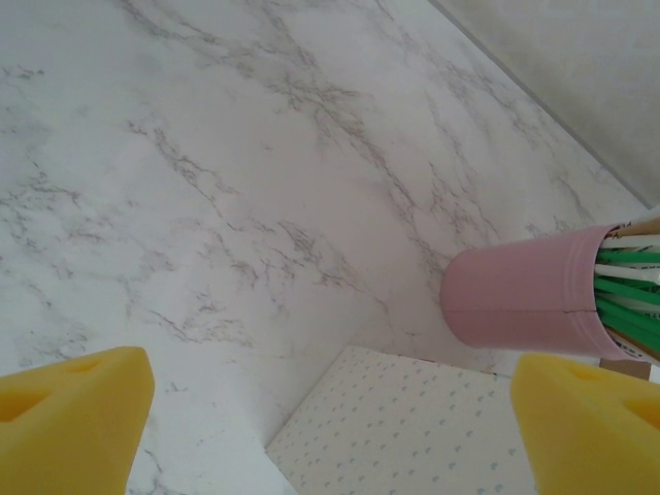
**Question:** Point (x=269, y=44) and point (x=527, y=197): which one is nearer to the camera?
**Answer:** point (x=269, y=44)

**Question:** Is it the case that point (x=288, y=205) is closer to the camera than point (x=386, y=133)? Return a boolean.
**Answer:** true

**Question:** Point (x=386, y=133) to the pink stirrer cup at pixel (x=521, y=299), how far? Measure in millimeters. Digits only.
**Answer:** 206

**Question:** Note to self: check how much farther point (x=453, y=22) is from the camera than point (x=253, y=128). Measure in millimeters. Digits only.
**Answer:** 134

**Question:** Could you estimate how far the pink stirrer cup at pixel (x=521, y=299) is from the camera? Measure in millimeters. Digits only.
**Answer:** 325

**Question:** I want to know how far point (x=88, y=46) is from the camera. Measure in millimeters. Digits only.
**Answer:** 303

